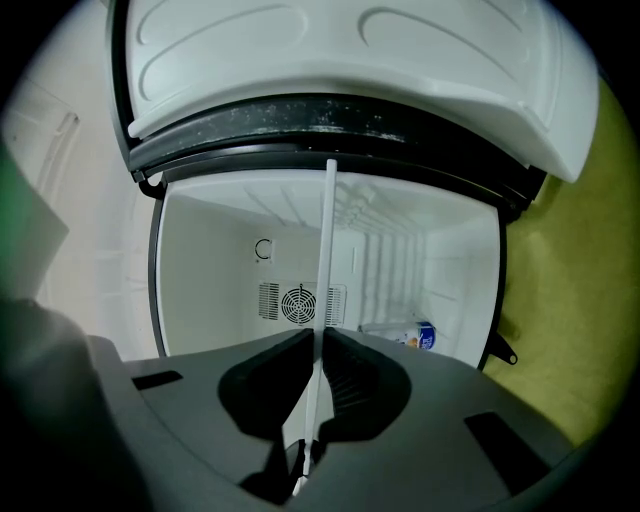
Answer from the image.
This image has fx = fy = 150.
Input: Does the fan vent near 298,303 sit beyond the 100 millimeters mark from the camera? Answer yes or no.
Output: yes
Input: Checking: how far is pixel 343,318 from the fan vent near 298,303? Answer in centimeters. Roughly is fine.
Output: 11 centimeters
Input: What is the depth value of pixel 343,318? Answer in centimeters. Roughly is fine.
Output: 33 centimeters
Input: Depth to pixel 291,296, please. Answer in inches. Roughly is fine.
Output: 13 inches
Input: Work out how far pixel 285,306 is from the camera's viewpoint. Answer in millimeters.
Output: 322 millimeters
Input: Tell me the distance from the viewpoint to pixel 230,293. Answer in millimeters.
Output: 280 millimeters
